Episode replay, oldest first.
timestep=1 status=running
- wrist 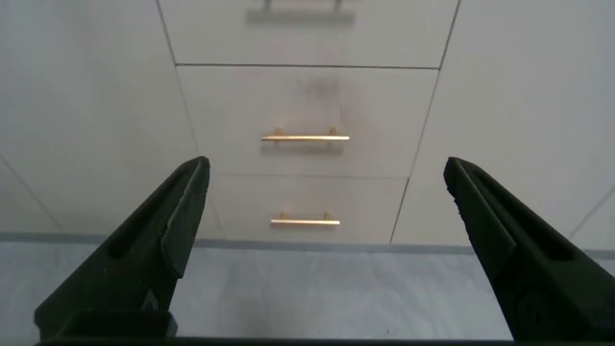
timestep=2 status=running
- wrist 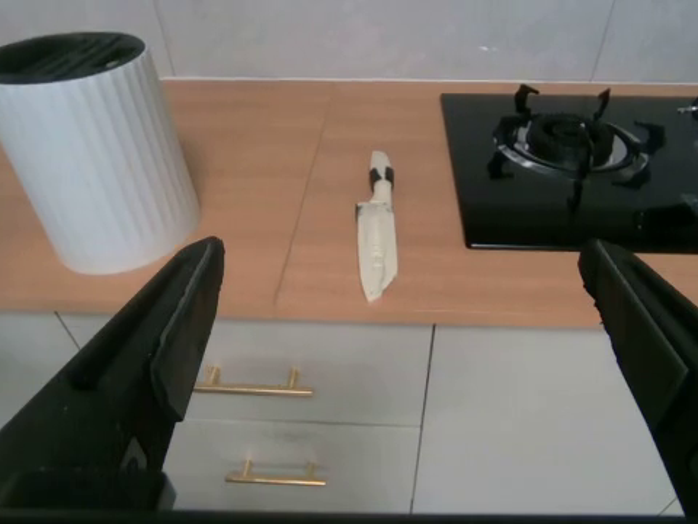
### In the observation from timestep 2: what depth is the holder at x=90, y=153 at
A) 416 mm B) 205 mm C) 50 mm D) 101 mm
A

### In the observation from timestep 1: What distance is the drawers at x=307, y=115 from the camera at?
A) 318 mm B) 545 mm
B

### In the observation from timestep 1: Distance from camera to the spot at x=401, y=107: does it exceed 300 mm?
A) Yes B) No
A

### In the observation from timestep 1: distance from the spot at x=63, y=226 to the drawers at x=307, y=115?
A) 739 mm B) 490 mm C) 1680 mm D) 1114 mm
A

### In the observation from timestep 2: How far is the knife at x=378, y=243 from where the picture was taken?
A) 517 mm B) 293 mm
A

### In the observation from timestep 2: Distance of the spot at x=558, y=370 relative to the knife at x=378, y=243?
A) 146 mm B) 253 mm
B

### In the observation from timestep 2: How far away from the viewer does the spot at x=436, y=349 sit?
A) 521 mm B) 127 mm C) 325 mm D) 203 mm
A

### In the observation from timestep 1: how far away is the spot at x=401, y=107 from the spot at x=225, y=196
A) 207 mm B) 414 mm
B

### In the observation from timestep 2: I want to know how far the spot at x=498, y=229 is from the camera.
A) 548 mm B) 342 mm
A

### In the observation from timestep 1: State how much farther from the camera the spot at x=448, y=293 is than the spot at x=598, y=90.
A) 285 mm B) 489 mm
A

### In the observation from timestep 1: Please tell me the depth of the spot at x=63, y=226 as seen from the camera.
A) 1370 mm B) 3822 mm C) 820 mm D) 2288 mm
C

